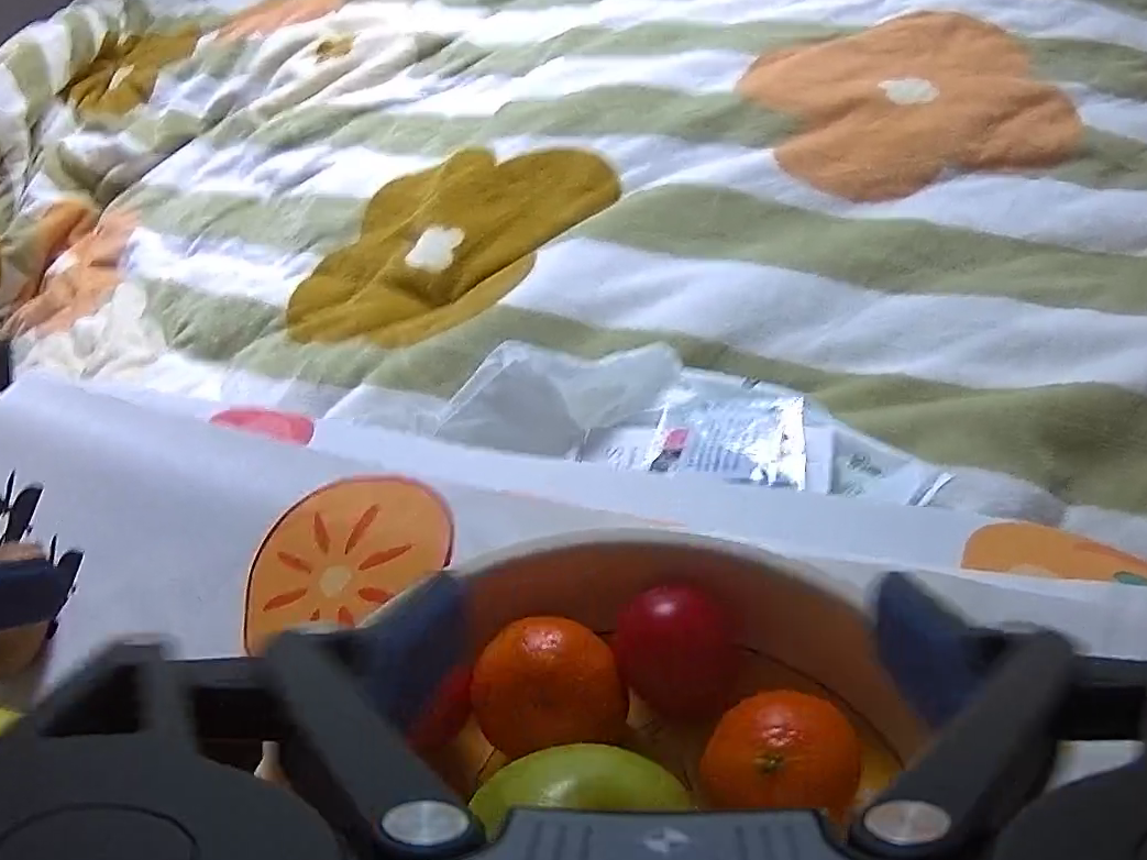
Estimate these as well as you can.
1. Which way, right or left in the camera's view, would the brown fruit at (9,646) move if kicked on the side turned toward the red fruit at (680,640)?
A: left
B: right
A
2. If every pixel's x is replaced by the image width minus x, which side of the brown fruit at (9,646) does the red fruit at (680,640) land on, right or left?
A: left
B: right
A
